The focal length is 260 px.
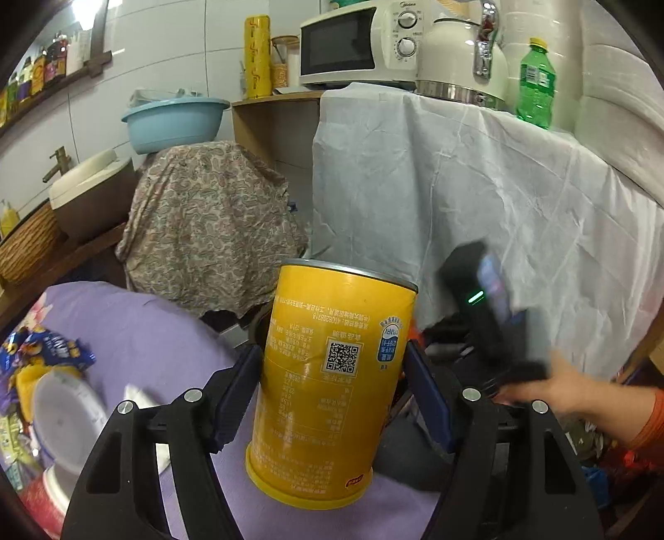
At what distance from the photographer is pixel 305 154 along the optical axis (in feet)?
3.029

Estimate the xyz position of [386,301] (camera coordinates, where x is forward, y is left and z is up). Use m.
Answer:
(0.091, -0.019, -0.008)

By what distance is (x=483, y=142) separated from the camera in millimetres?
277

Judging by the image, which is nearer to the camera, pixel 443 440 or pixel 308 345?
pixel 443 440

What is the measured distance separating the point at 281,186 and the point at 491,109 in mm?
721

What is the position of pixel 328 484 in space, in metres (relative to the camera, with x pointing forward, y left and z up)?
(0.081, 0.002, -0.086)

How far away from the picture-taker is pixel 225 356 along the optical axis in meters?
0.217

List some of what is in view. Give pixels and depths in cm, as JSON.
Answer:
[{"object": "yellow can", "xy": [332, 374], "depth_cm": 8.5}, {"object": "purple bench", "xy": [137, 332], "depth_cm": 20.7}]

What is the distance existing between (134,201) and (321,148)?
469 millimetres

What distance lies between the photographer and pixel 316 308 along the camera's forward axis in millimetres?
89

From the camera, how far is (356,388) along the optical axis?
8.6cm

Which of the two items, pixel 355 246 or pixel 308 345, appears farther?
pixel 355 246

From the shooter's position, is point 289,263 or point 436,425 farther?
point 289,263

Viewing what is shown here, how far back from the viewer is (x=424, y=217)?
42.3cm

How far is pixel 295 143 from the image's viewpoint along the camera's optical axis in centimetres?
93.9

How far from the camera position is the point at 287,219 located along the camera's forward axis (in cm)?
80.7

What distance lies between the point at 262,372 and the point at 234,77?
1.162m

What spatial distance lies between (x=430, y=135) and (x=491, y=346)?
340mm
